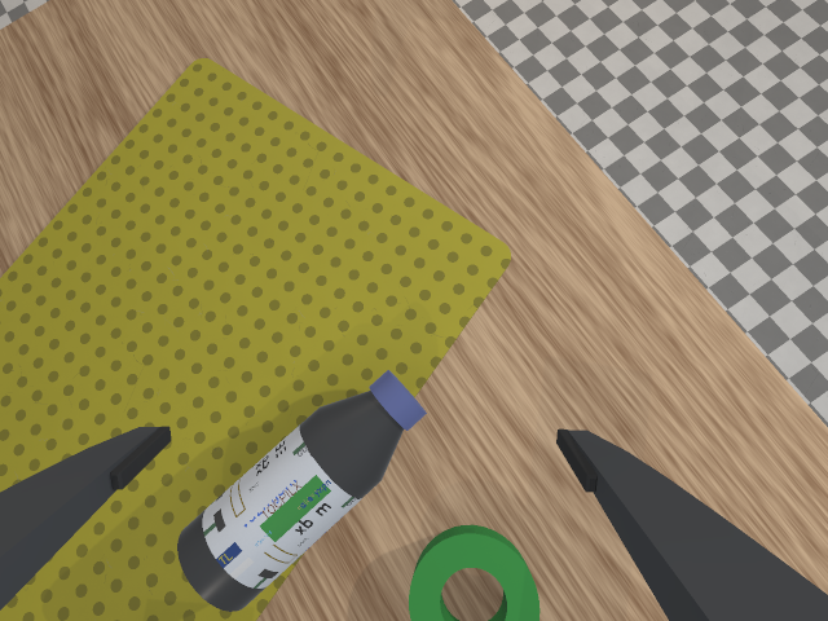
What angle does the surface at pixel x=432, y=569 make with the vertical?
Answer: Roughly 90°
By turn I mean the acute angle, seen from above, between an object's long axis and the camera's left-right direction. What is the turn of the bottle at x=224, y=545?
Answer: Roughly 42°
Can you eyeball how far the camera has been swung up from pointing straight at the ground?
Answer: Roughly 14°
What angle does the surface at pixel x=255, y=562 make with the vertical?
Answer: Roughly 57°
